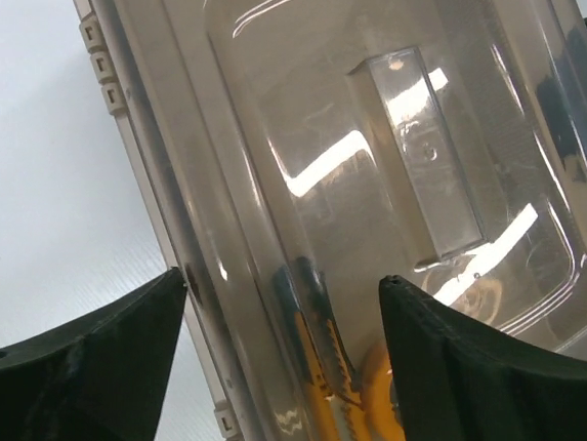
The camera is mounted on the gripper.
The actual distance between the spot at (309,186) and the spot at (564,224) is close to 11.1 cm.
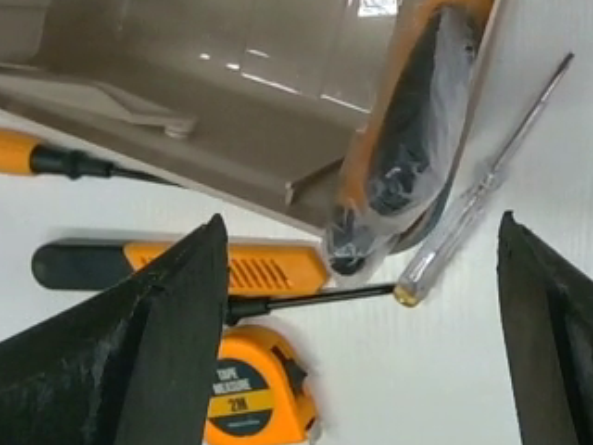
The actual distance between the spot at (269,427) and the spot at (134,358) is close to 27.8 cm.
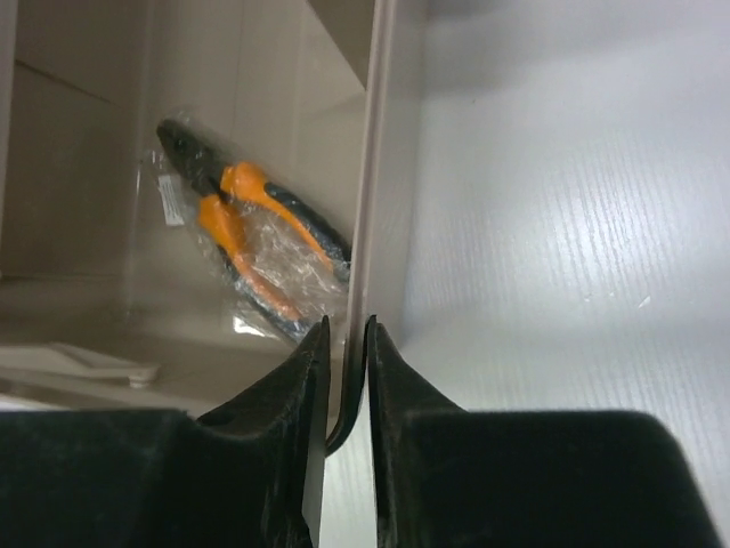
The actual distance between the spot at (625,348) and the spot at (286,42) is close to 24.7 cm.
